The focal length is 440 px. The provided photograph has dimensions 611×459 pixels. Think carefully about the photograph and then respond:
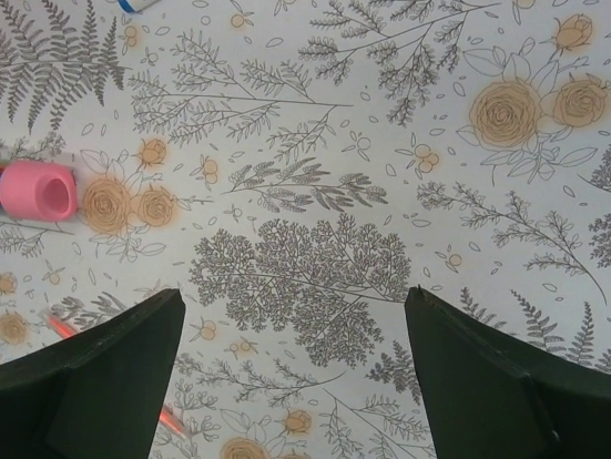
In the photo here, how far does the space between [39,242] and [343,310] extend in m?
0.245

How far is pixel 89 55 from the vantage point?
0.312 m

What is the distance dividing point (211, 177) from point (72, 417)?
9.48 inches

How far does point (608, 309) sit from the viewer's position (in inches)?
10.45

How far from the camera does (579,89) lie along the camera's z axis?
25.5 centimetres

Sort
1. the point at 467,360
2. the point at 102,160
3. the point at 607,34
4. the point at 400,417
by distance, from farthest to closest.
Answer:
the point at 102,160
the point at 400,417
the point at 607,34
the point at 467,360

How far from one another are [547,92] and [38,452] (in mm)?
290

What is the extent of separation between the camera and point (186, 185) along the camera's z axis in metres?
0.309

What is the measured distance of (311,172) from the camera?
0.291 m

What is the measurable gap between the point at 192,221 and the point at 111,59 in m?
0.129

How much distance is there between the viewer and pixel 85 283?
335mm

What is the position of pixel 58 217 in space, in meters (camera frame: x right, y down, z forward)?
(-0.175, -0.008, 0.303)

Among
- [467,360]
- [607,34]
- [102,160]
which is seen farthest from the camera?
[102,160]

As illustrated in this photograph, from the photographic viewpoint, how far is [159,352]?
0.398 ft

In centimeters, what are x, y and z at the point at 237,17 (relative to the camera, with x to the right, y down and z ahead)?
(-4.5, -14.0, 28.8)

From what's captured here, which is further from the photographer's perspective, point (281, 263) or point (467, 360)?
point (281, 263)

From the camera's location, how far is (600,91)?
253 millimetres

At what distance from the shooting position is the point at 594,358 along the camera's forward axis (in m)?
0.270

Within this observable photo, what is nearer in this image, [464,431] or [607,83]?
[464,431]

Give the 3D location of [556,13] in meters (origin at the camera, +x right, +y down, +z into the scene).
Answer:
(0.143, -0.123, 0.253)

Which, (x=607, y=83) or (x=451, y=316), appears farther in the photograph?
(x=607, y=83)

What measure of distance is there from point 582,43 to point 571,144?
5.6 centimetres

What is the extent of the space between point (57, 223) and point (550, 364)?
13.73 inches
